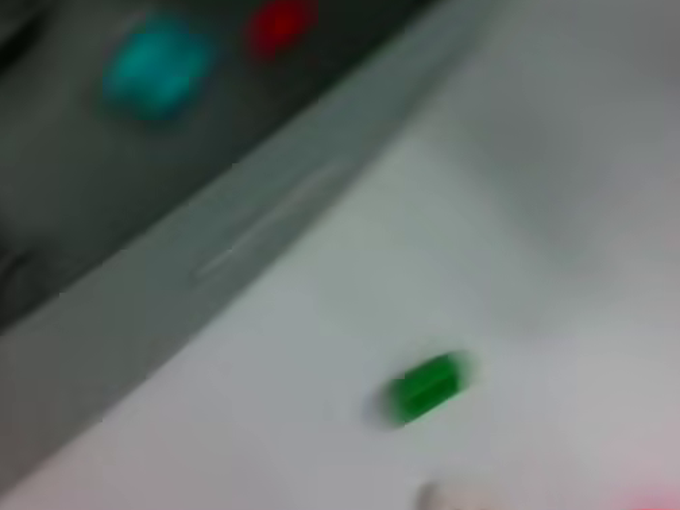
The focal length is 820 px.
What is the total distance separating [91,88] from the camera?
333 millimetres

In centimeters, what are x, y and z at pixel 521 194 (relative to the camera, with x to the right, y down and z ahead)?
(8.1, -2.7, 36.9)

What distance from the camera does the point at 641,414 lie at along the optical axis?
1.148ft

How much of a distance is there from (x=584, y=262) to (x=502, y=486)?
10.6 centimetres

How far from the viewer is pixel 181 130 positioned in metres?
0.34

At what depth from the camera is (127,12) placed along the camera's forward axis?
0.35 metres

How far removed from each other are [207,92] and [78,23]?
6.0 centimetres

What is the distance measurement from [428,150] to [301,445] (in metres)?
0.14

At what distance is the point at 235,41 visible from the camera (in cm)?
35.6

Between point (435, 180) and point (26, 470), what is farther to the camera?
point (435, 180)

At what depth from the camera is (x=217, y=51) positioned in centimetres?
35.3

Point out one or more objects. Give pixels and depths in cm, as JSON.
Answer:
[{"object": "small green block", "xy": [429, 386], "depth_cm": 32.2}]

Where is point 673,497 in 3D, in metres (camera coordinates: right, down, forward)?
(0.134, 0.097, 0.342)

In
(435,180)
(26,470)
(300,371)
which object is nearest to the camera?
(26,470)

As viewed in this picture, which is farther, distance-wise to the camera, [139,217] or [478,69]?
[478,69]

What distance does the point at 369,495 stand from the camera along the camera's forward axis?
31.1cm

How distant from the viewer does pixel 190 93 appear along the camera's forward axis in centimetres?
34.4

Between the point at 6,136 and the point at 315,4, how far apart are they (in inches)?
5.79
